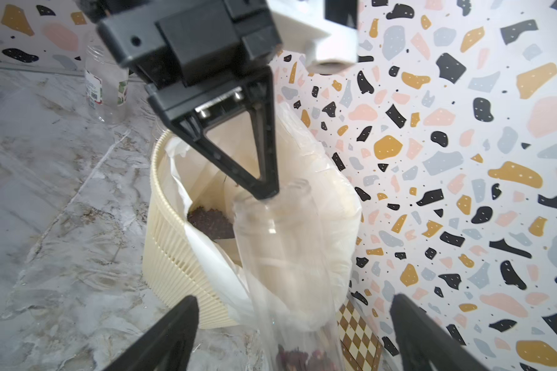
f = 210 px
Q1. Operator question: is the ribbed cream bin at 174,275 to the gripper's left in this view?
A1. yes

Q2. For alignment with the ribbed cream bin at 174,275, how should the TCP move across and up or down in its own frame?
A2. Left by 15.5 centimeters; down by 12.4 centimeters.

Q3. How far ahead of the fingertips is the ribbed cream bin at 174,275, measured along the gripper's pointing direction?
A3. Approximately 12.6 centimeters.

